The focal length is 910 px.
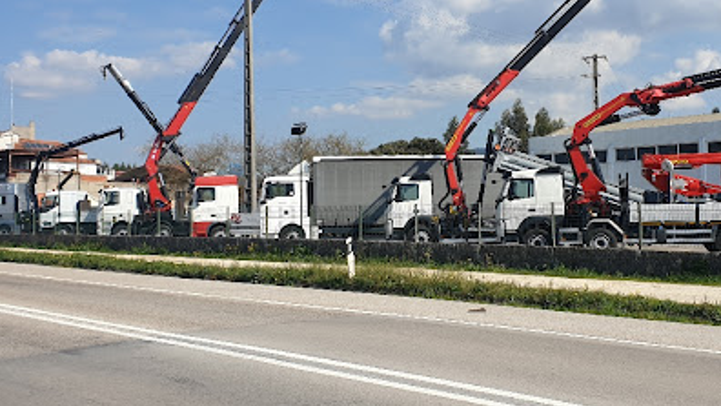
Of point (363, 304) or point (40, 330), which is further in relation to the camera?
point (363, 304)

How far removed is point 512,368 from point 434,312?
5028mm

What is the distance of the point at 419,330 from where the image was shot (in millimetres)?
11929

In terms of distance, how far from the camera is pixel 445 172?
105ft

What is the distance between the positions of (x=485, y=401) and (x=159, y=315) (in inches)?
305

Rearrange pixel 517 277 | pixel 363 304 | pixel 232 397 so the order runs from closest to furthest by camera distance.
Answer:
pixel 232 397 → pixel 363 304 → pixel 517 277

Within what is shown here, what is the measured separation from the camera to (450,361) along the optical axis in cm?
948

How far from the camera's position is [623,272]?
18.4 m

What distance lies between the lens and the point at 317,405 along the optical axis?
297 inches

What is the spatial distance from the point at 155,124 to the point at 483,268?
27380 millimetres

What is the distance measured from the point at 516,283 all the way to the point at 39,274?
43.5 feet

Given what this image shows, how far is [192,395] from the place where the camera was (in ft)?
26.5

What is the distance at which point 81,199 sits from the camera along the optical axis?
47.5m

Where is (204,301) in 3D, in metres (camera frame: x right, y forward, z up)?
(-2.69, 16.31, -1.71)

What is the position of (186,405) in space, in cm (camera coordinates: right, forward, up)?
(-142, 775, -166)

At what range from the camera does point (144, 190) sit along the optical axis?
1787 inches

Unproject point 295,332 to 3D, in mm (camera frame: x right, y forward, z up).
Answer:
(-817, 11913, -1657)

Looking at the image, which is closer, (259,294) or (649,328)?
(649,328)

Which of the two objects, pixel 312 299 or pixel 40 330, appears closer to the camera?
pixel 40 330

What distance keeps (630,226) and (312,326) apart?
51.7 feet

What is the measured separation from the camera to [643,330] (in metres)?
11.6

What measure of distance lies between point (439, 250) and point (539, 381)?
1378 centimetres

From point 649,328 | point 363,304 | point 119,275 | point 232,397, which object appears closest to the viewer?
point 232,397
